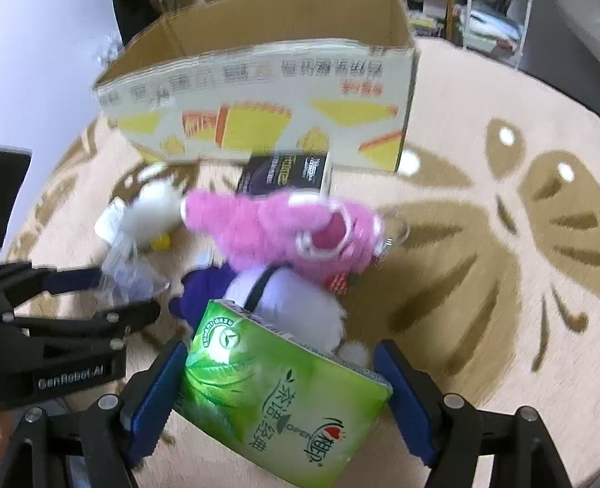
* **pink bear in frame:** Y
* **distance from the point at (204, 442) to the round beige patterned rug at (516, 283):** 25.3 cm
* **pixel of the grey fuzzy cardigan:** Not in frame
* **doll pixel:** (282, 302)
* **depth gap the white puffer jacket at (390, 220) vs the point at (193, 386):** Not in frame
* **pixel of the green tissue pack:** (282, 391)
